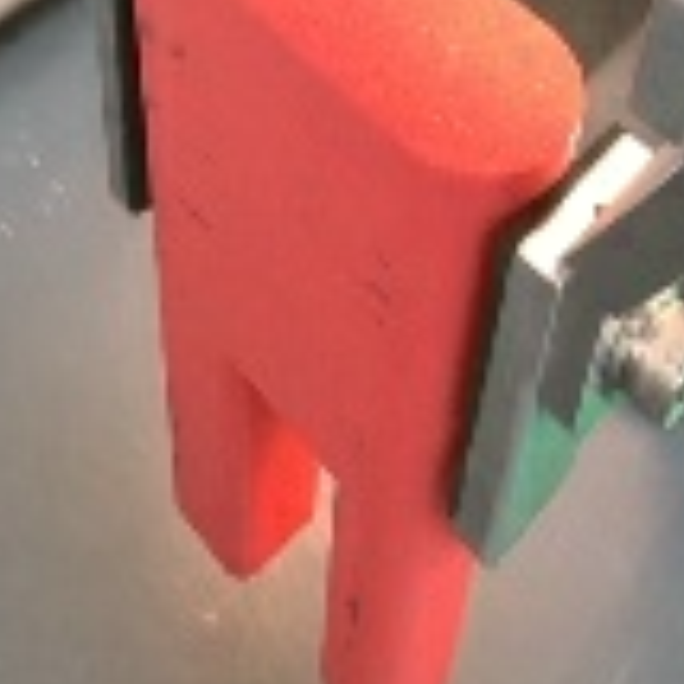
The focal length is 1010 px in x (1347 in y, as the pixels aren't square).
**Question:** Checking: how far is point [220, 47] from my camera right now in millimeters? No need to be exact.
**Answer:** 138

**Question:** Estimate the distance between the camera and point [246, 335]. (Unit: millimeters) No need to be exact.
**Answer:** 161

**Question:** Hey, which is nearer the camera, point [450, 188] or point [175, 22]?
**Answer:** point [450, 188]

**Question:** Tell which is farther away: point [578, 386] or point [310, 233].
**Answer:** point [310, 233]

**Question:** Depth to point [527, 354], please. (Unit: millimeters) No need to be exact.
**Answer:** 120

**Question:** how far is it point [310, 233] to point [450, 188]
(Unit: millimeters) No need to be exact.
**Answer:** 27

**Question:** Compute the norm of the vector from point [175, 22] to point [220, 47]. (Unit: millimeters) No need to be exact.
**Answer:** 9

